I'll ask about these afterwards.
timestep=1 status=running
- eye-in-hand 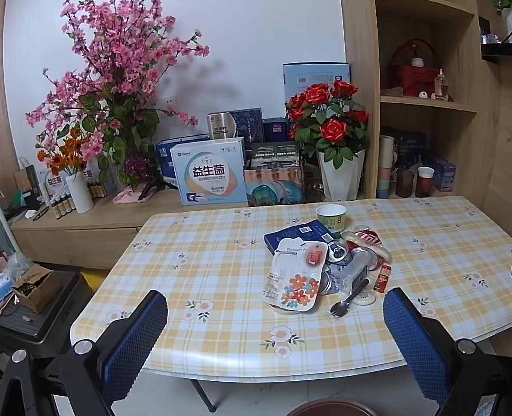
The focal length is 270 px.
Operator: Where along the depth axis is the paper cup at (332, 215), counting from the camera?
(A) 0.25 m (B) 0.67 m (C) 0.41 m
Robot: (B)
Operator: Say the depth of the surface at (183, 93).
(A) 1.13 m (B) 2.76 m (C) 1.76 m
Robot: (A)
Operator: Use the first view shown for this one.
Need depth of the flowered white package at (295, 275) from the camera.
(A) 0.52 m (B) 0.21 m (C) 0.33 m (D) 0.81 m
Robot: (A)
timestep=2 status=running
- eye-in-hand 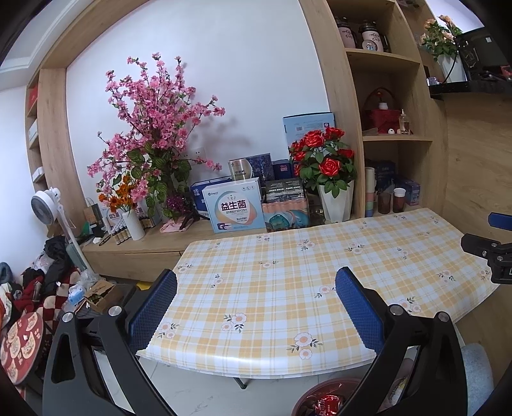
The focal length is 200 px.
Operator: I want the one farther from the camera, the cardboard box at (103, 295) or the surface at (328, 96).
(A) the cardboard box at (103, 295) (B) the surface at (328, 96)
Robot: (B)
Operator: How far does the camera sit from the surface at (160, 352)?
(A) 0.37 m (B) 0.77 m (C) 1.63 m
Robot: (A)
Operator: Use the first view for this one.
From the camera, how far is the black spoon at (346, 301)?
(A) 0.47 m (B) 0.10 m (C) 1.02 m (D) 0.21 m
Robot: (A)
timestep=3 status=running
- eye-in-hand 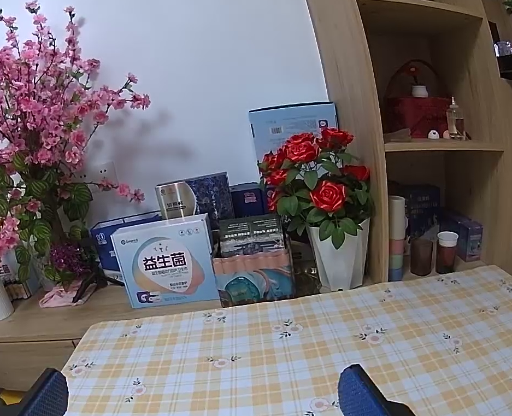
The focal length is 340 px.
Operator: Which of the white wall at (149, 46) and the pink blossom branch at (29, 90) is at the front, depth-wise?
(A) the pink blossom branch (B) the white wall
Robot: (A)
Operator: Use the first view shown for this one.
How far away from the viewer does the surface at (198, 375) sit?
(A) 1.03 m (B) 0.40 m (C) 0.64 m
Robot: (B)
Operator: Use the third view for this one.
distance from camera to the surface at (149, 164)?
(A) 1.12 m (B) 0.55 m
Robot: (A)
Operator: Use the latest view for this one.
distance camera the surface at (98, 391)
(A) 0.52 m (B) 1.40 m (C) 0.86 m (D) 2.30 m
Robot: (A)
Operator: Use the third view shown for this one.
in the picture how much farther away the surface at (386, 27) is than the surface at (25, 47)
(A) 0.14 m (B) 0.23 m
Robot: (A)
